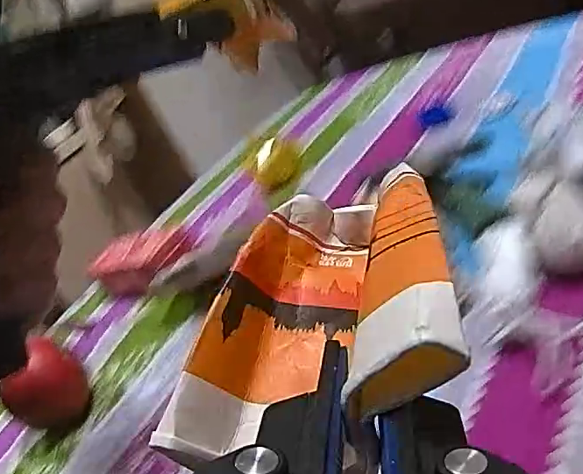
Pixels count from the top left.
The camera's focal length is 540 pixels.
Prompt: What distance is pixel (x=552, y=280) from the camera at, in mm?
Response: The estimated depth of pixel (x=552, y=280) from the camera is 263 millimetres.

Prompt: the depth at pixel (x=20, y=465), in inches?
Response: Pixel (x=20, y=465) is at a depth of 14.7 inches.

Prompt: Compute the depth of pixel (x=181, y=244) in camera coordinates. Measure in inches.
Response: The estimated depth of pixel (x=181, y=244) from the camera is 20.0 inches.

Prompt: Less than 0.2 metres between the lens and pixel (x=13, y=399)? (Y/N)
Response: N

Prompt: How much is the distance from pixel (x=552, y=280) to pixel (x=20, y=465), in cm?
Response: Taking depth into account, pixel (x=552, y=280) and pixel (x=20, y=465) are 41.5 centimetres apart.

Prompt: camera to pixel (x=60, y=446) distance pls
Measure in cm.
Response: The camera is separated from pixel (x=60, y=446) by 37.1 centimetres.

